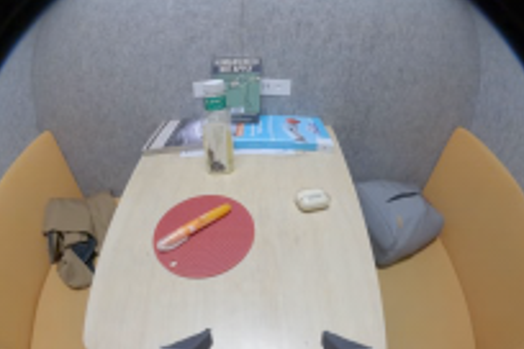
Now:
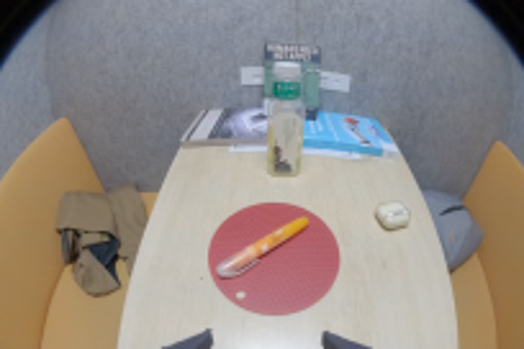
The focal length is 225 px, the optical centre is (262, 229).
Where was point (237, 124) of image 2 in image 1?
[189, 132]
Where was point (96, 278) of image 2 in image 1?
[77, 273]
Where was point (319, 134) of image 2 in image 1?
[257, 136]
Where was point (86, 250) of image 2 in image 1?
[68, 249]
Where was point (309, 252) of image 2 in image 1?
[229, 231]
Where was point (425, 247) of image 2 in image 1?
[344, 225]
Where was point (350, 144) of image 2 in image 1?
[285, 142]
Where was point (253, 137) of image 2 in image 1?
[200, 143]
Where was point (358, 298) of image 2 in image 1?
[267, 266]
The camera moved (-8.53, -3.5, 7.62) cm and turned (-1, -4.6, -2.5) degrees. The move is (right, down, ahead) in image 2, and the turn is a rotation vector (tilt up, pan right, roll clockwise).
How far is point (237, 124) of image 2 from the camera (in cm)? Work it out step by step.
In image 1: (189, 132)
Lens distortion: too large to triangulate
Estimated depth: about 49.9 cm
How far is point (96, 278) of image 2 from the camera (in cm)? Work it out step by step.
In image 1: (77, 273)
Lens distortion: too large to triangulate
Estimated depth: about 51.9 cm
